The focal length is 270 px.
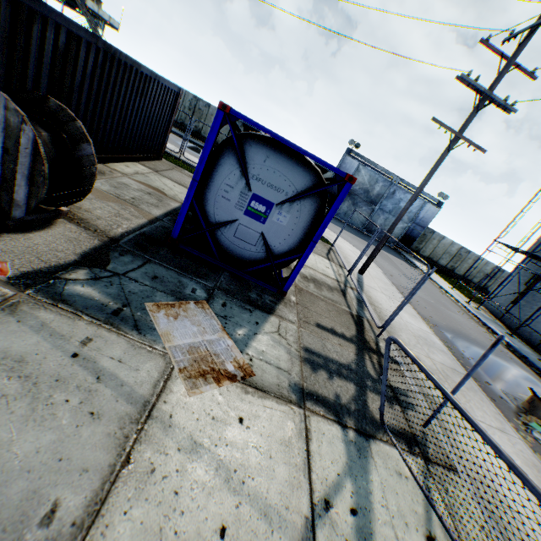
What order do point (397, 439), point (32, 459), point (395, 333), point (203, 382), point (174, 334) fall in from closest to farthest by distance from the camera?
point (32, 459), point (203, 382), point (174, 334), point (397, 439), point (395, 333)

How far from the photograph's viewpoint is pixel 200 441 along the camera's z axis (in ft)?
9.05

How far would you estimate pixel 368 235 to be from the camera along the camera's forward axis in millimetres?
28984

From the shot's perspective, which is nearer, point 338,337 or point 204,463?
point 204,463

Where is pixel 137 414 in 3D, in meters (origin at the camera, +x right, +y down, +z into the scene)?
(-1.32, 1.43, 2.69)

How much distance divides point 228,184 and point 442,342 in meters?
9.41

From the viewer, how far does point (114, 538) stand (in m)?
1.92

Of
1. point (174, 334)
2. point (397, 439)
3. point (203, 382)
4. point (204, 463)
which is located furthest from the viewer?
point (397, 439)

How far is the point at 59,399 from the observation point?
2.49 metres

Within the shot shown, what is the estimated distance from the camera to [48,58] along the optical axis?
5242 mm

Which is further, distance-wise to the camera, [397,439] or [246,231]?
[246,231]

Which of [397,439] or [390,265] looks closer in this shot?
[397,439]

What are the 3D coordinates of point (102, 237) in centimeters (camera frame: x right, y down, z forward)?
(-310, -62, 500)

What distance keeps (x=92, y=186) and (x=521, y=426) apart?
37.5ft

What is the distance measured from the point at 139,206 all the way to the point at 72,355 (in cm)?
492

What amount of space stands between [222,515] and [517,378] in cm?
1314

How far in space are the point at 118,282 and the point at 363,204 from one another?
27896mm

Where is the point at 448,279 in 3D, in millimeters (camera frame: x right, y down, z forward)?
(18254, 911, 27750)

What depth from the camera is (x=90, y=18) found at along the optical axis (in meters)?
31.7

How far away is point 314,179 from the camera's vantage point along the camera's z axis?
5578 mm

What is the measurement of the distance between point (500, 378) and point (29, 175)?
13.8 meters

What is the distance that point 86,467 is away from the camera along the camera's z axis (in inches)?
85.6

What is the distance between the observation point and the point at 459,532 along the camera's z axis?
298cm
